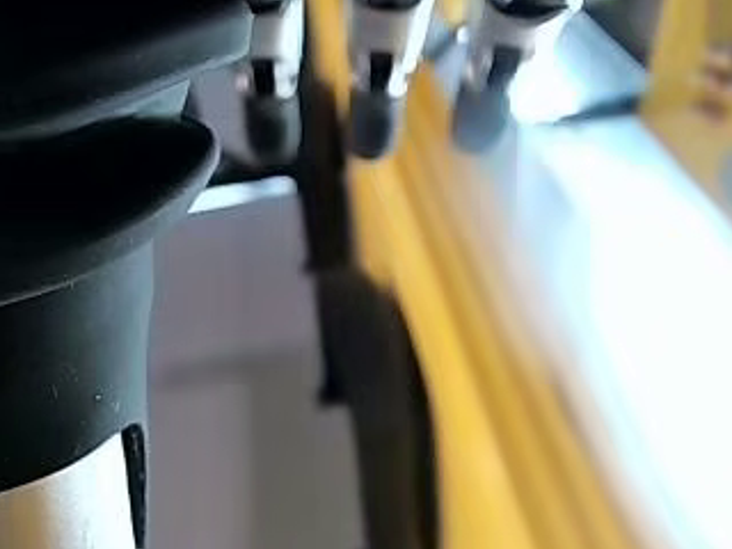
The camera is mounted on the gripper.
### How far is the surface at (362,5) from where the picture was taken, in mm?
About 145 millimetres

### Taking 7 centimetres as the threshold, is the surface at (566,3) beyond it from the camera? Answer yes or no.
Yes

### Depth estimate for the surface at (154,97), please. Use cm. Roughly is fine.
About 6 centimetres

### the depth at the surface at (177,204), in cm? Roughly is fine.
About 6 centimetres

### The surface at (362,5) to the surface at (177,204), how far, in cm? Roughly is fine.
About 10 centimetres

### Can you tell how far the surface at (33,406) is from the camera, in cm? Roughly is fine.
About 6 centimetres

